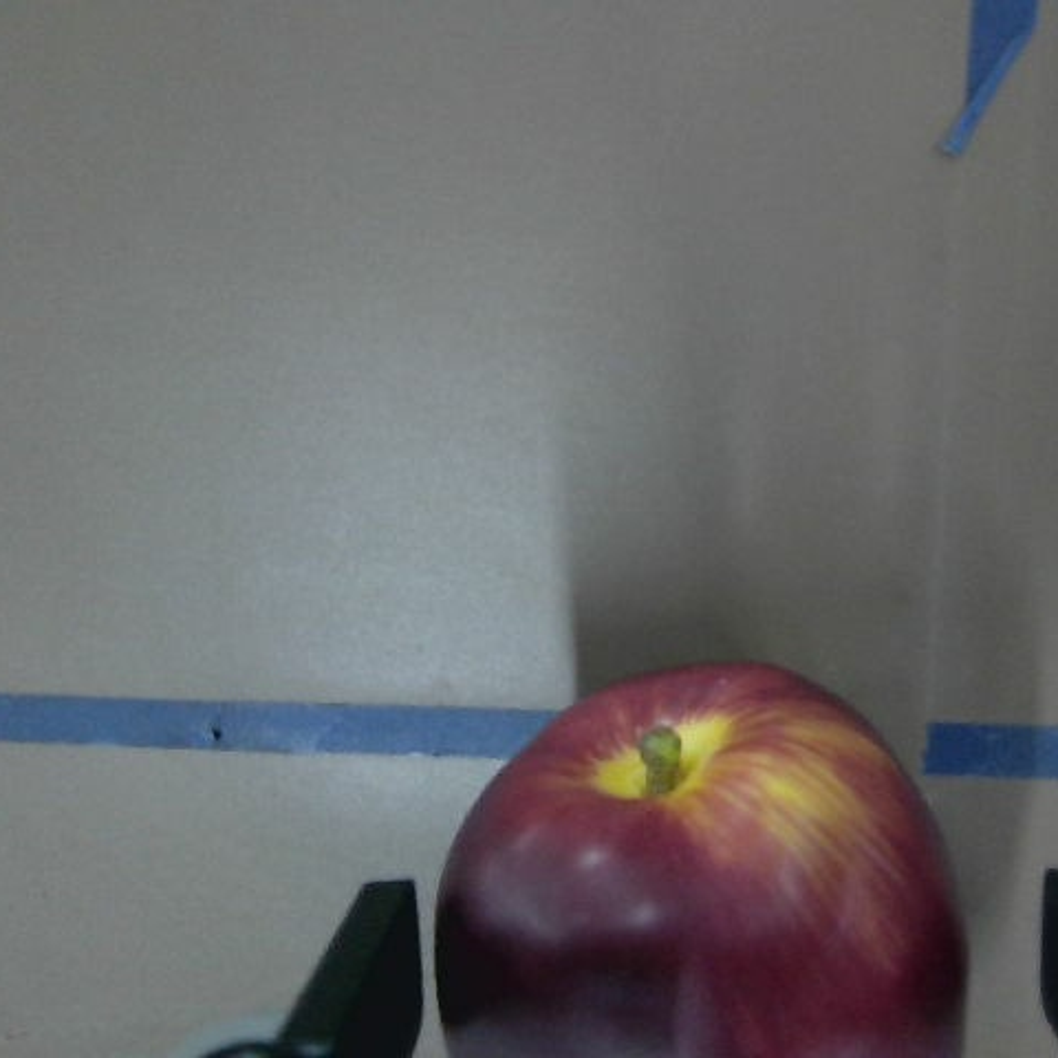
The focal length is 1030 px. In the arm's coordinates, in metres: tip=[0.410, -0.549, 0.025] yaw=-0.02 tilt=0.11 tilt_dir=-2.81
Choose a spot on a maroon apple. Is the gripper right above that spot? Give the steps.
Maroon apple: pixel (699, 871)
Where the gripper would land: (729, 822)
Offset right in the image ≈ -0.001 m
Offset up in the image ≈ 0.022 m (measured parallel to the ground, though from here the point appears below the landing spot)
Image right, in the arm's axes = (cos(yaw), sin(yaw)) = (cos(-0.02), sin(-0.02)) = (1.000, -0.020)
Image up, in the arm's axes = (-sin(yaw), cos(yaw)) = (0.020, 1.000)
Move = offset right × image right + offset up × image up = -0.001 × (1.000, -0.020) + 0.022 × (0.020, 1.000) = (-0.001, 0.022) m
New position = tip + move = (0.410, -0.549) + (-0.001, 0.022) = (0.409, -0.527) m
Distance to move = √((-0.001)² + 0.022²) = 0.022 m
Lined up (within 0.02 m)? 0.022 ≥ 0.02, so no
